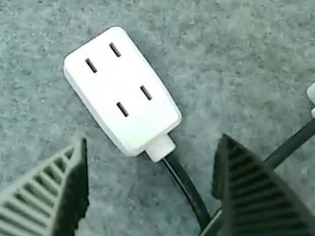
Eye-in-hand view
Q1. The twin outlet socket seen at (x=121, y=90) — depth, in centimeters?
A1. 15 centimeters or so.

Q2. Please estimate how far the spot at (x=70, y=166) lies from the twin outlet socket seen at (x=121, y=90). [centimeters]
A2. I'd say 4 centimeters.

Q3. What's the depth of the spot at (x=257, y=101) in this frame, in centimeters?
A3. It's roughly 17 centimeters from the lens.

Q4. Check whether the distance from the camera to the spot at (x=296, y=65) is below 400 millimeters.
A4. Yes

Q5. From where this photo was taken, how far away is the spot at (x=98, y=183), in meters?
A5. The depth is 0.15 meters.

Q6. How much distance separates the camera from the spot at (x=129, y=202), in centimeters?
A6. Roughly 15 centimeters from the viewpoint.

